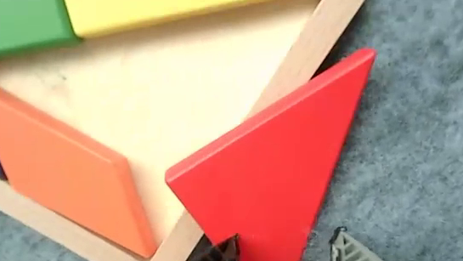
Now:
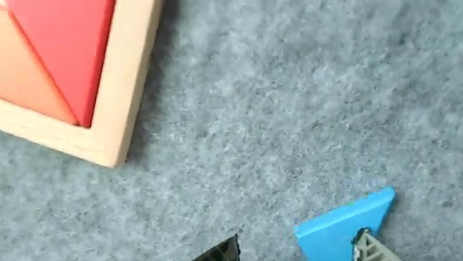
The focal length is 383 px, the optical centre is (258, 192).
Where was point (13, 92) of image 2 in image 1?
[86, 221]
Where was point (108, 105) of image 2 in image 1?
[168, 250]
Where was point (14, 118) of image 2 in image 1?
[80, 241]
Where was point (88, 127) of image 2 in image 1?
[144, 260]
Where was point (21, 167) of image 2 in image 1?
out of view
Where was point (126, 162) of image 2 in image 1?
out of view
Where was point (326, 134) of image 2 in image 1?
out of view
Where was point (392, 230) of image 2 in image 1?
out of view
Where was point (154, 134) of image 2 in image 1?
out of view
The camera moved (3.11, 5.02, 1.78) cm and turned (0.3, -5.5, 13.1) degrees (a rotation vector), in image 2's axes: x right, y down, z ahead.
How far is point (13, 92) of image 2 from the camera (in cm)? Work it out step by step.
In image 1: (86, 221)
Lens distortion: small
With the camera's turn undone = (86, 221) rotated by (-0.3, 5.5, -13.1) degrees = (139, 255)
Parallax in y = 255 − 92 = 163 px
Pixels from centre = 255 − 192 = 63 px
Depth = (focal length × move down − pixels from centre × move ahead) ÷ parallax = (383 × 5.02 − 63 × 1.78) ÷ 163 = (1922.66 − 112.14) ÷ 163 = 1810.52 ÷ 163 = 11.1 cm
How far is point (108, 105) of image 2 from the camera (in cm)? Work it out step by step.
In image 1: (168, 250)
Lens distortion: small
With the camera's turn undone = (168, 250) rotated by (-0.3, 5.5, -13.1) degrees = (221, 266)
Parallax in y = 266 − 105 = 161 px
Pixels from centre = 266 − 192 = 74 px
Depth = (focal length × move down − pixels from centre × move ahead) ÷ parallax = (383 × 5.02 − 74 × 1.78) ÷ 161 = (1922.66 − 131.72) ÷ 161 = 1790.94 ÷ 161 = 11.1 cm
